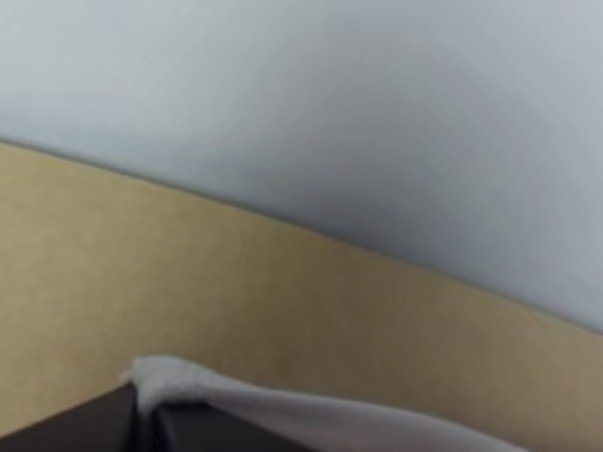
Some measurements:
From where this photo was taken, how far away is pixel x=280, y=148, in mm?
Approximately 230 millimetres
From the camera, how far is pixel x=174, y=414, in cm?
Approximately 7.9 centimetres
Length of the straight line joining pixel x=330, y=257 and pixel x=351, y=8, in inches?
Approximately 4.1 inches
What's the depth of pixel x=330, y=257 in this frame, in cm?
Approximately 22.9 centimetres
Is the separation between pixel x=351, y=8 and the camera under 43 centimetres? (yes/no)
Yes
